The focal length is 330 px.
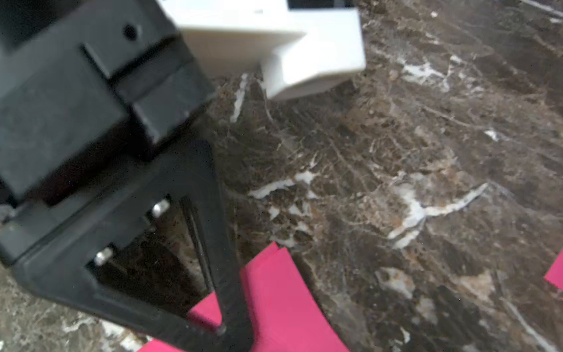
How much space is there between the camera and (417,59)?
27.9cm

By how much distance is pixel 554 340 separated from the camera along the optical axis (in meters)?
0.159

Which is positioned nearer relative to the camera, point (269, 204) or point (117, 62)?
point (117, 62)

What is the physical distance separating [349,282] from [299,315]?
0.111 feet

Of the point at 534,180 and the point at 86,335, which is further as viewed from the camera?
the point at 534,180

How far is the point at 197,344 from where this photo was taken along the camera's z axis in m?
0.104

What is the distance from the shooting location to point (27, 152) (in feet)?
0.201

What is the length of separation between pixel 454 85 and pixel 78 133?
0.846 ft

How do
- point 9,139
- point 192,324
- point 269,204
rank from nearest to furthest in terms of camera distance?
point 9,139 < point 192,324 < point 269,204

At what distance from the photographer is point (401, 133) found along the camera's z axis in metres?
0.227

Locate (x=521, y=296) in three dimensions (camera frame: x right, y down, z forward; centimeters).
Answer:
(10.5, 5.1, 16.9)

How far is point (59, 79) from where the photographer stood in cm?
6.6

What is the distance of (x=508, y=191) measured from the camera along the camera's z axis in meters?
0.208

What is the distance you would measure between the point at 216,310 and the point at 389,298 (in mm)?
82

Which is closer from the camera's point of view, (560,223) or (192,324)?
(192,324)

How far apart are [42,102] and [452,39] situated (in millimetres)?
308

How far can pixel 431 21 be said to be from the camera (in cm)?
31.6

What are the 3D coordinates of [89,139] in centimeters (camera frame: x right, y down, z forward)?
(-4.2, -0.8, 6.7)

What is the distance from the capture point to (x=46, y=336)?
4.71 inches

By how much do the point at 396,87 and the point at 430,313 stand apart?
150mm

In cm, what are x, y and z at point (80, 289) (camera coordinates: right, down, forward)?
(-5.6, 3.0, 8.3)

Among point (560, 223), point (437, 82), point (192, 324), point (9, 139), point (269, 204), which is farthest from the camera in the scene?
point (437, 82)

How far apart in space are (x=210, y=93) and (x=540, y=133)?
23.4 centimetres
